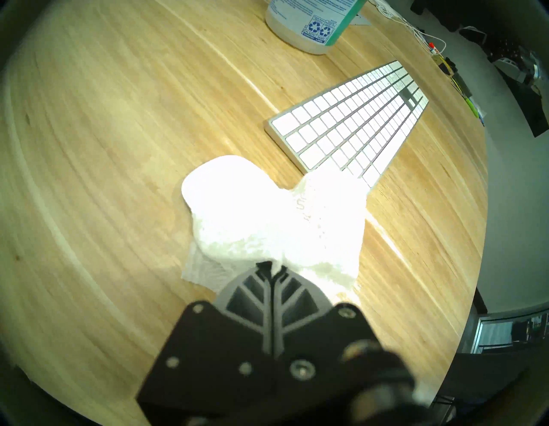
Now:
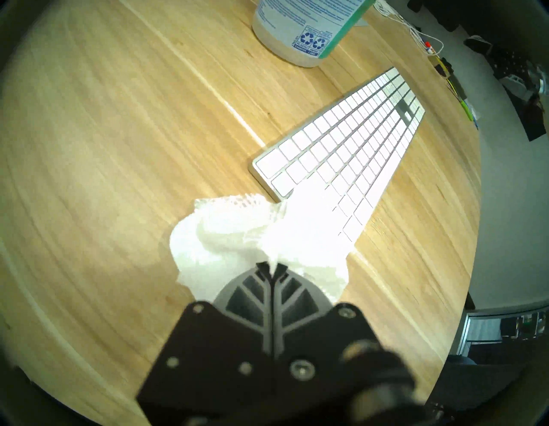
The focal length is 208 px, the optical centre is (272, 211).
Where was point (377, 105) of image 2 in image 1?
[381, 89]
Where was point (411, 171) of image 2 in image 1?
[417, 149]
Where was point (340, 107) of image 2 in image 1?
[346, 86]
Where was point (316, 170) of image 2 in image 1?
[325, 135]
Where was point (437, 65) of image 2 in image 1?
[440, 64]
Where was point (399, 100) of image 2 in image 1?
[402, 88]
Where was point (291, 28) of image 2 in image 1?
[300, 18]
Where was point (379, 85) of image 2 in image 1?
[383, 73]
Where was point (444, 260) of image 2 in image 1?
[452, 234]
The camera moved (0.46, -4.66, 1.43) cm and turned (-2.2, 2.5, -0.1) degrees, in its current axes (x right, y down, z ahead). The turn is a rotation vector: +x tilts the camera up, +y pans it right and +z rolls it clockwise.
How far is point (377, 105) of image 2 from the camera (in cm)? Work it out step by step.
Match in image 1: (381, 89)
Lens distortion: too large to triangulate
Depth by eye ≈ 27.5 cm
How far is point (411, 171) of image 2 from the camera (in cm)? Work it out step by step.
Match in image 1: (417, 149)
Lens distortion: too large to triangulate
Depth by eye ≈ 28.4 cm
